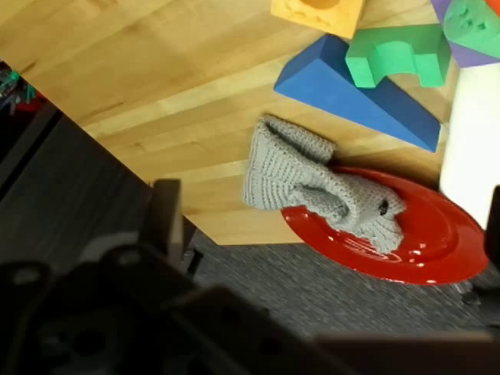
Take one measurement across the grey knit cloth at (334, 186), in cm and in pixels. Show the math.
Actual size ≈ 19.2 cm
Edge pixels: (249, 156), (401, 211)
Size in the image = √((401 - 249)² + (211 - 156)²) = 162 px
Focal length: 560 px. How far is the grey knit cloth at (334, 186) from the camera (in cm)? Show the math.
Depth = focal length · actual size / size in the image = 560 · 19.2 / 162 = 66.4 cm
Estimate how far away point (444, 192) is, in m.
0.619
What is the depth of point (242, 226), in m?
0.925
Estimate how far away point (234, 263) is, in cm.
398.8
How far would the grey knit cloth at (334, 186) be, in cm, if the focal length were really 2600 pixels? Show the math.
Depth = focal length · actual size / size in the image = 2600 · 19.2 / 162 = 308.1 cm
